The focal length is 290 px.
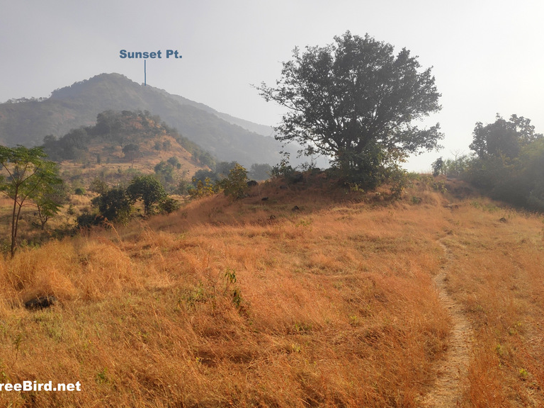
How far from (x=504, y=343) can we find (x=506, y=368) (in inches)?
27.6

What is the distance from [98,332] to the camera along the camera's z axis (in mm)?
4091

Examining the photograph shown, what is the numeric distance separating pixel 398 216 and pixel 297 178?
9.70 metres

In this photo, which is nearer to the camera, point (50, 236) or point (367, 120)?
point (50, 236)

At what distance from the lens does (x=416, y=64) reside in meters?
25.1

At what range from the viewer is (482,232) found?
1262 cm

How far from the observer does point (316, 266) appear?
25.8 ft

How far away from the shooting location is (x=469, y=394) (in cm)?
308

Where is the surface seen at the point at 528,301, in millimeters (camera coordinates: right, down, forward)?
(4916, 1871, 5721)

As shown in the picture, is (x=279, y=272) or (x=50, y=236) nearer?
(x=279, y=272)

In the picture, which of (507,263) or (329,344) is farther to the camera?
(507,263)

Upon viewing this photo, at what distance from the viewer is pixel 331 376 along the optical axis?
10.4 ft

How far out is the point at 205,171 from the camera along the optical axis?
7504cm

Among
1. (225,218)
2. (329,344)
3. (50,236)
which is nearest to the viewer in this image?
(329,344)

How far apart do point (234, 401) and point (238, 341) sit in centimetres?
105

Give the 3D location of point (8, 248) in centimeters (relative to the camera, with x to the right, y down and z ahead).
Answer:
(-1150, 193, 1218)

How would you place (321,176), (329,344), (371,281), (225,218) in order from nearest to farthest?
1. (329,344)
2. (371,281)
3. (225,218)
4. (321,176)

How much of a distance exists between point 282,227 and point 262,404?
31.6 feet

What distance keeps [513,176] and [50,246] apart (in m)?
30.3

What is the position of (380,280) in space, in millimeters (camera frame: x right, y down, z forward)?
(2335, 1661, 6319)

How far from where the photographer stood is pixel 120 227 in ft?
55.0

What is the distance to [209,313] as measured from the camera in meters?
4.68

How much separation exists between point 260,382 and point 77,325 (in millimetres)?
3082
